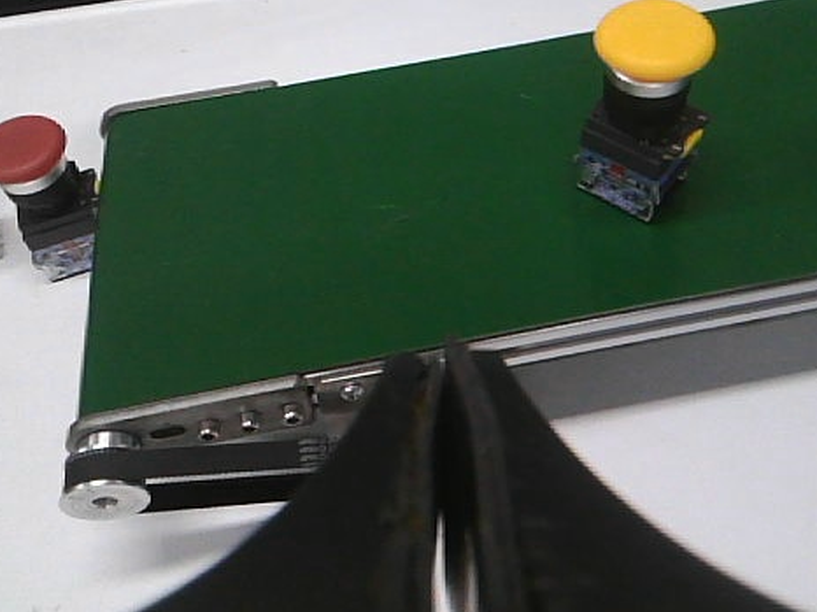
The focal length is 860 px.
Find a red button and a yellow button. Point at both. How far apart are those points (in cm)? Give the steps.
Red button: at (21, 149), depth ~ 36.7 cm
Yellow button: at (649, 39), depth ~ 27.2 cm
Gap in the image plane ~ 24.5 cm
Depth gap = 36.7 - 27.2 = 9.5 cm
Straight-line distance = sqrt(gap in the image plane**2 + depth gap**2) = sqrt(24.5**2 + 9.5**2) = 26.3 cm
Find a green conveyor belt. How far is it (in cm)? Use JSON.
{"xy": [328, 223], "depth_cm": 33.8}
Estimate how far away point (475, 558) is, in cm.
8.3
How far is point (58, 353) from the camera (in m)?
0.389
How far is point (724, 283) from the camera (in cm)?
30.6
